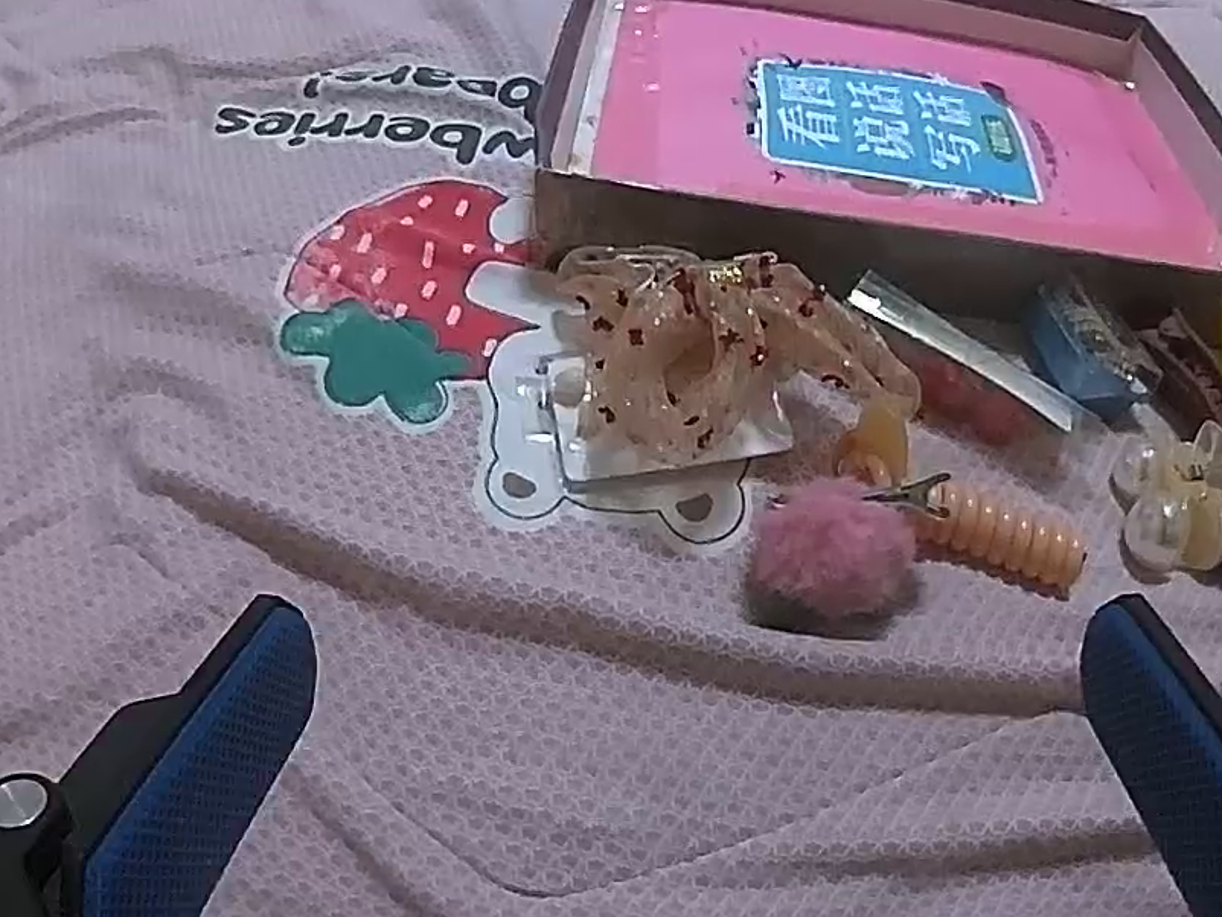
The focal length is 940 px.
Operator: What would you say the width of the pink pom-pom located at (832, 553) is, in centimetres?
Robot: 4.0
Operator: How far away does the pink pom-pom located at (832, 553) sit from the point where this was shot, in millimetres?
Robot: 216
